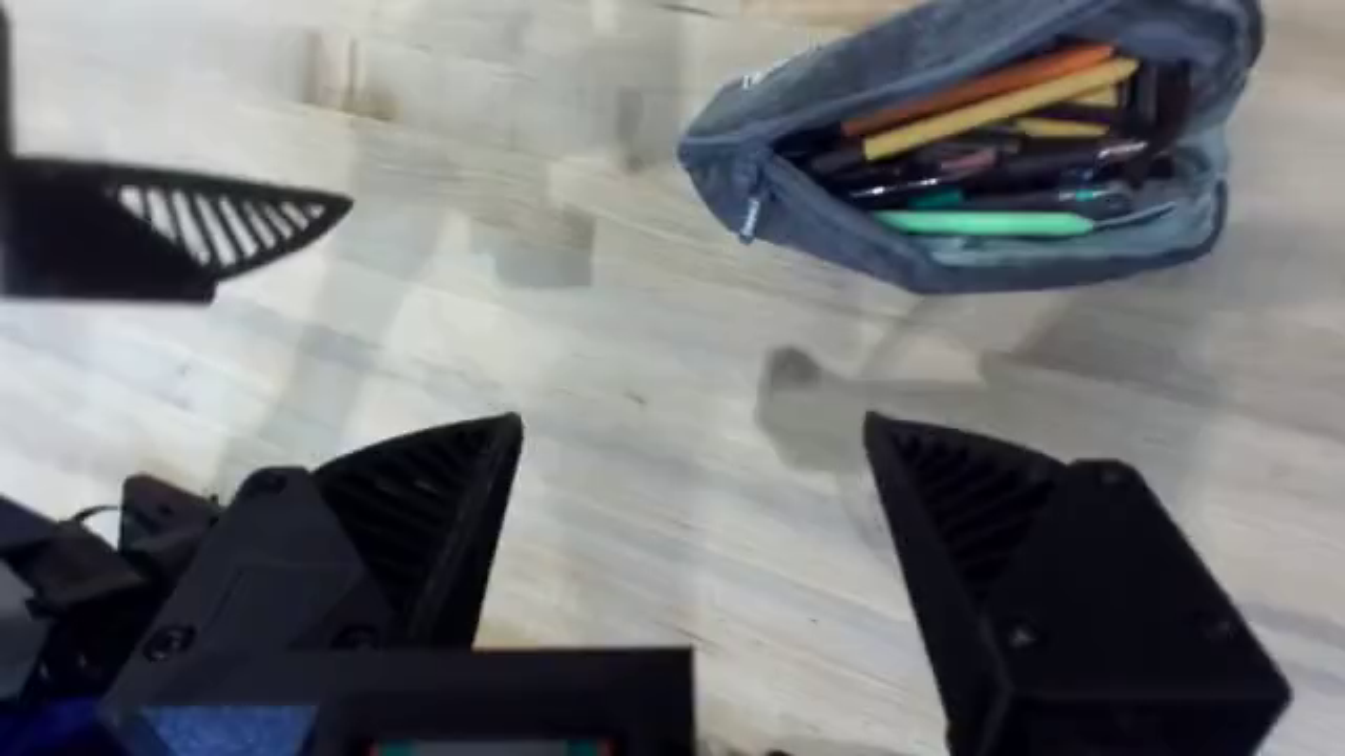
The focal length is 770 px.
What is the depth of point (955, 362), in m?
0.379
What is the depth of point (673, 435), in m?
0.433
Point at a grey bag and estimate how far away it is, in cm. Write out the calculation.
Position in the image: (950, 40)
Edges: (679, 147), (1224, 147)
Apparent size = 1224 - 679 = 545 px
True size: about 22.5 cm
Distance = focal length * true size / apparent size = 770 * 22.5 / 545 = 31.8 cm
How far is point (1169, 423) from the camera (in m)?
0.351
